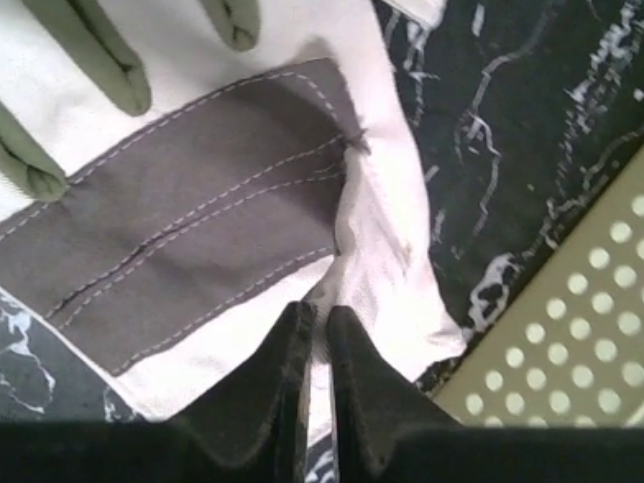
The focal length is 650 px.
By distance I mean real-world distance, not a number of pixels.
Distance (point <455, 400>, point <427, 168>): 13 cm
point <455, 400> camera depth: 32 cm
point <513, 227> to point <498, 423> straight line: 9 cm
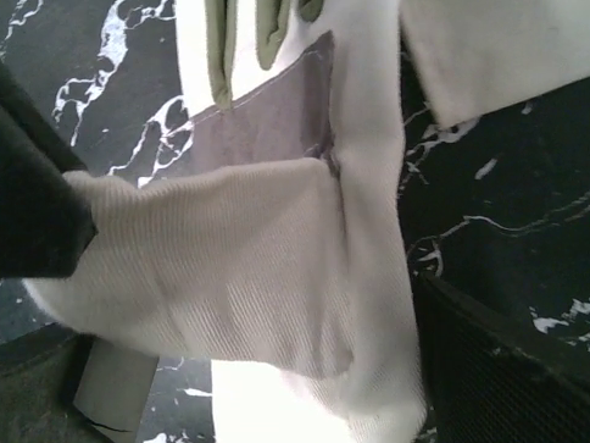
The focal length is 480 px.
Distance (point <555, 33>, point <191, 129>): 15 cm
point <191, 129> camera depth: 22 cm
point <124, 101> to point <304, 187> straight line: 15 cm
